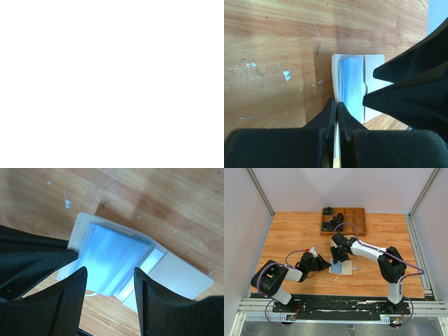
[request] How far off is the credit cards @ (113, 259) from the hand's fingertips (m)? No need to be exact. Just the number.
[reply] 0.02
